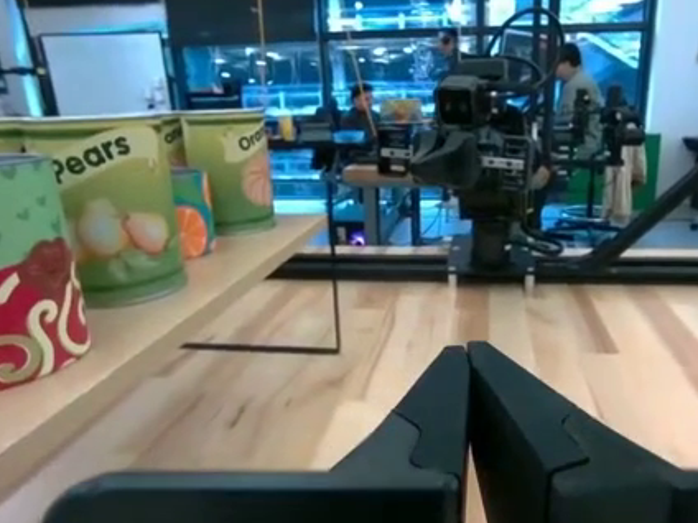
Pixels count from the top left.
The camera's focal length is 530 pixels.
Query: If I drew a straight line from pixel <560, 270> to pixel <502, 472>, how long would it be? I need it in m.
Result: That's roughly 0.704 metres.
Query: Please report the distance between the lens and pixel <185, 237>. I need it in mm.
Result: It's roughly 385 millimetres from the lens.
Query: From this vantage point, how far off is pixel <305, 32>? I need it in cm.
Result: 427.8 centimetres, roughly.
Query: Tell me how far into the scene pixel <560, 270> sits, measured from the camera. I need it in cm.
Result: Close to 72.3 centimetres.
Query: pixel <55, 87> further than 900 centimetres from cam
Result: no
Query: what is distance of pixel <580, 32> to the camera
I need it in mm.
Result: 4230 millimetres from the camera.
